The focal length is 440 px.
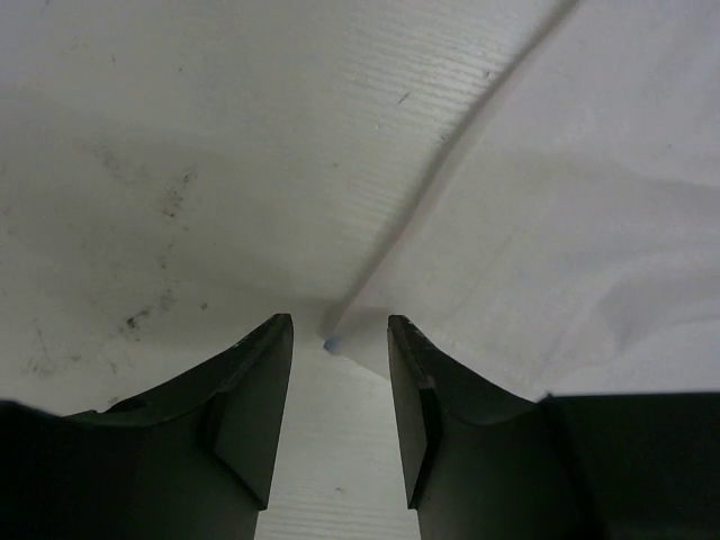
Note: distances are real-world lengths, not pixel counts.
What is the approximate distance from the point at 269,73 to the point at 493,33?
0.07 metres

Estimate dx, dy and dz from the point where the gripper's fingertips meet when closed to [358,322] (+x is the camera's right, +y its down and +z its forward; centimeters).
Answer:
(0.7, 0.1, 1.9)

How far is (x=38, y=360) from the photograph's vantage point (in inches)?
6.20

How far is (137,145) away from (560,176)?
147mm

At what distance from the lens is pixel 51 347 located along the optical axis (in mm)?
156

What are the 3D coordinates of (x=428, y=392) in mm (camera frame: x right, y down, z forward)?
(14, 21, 81)

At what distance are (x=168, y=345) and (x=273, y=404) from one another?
62mm

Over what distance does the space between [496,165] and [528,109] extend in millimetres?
21

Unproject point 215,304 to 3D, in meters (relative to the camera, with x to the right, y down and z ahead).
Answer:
(-0.049, 0.010, 0.159)

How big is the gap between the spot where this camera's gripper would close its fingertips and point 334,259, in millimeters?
25

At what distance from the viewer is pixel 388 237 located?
16.0 cm

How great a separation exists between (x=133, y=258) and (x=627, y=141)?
18.2 cm

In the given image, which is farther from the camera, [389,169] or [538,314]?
[538,314]

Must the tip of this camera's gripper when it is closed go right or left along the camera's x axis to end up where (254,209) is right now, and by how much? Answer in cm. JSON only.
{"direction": "left", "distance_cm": 2.9}

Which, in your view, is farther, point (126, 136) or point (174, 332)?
point (174, 332)

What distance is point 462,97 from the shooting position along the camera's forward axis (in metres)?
0.15

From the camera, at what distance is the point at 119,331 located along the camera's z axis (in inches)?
6.22

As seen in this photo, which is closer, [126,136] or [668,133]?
[126,136]

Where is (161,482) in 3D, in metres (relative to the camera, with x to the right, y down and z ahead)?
(-0.025, 0.027, 0.057)

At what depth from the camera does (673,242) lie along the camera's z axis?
174 millimetres

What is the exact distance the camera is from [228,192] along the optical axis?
14.8 cm

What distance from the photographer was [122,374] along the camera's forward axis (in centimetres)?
16.3

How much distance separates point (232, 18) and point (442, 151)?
0.260 feet

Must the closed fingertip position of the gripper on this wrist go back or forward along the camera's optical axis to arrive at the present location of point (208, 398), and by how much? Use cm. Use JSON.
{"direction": "back", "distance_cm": 7.1}

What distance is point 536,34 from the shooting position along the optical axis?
144 mm
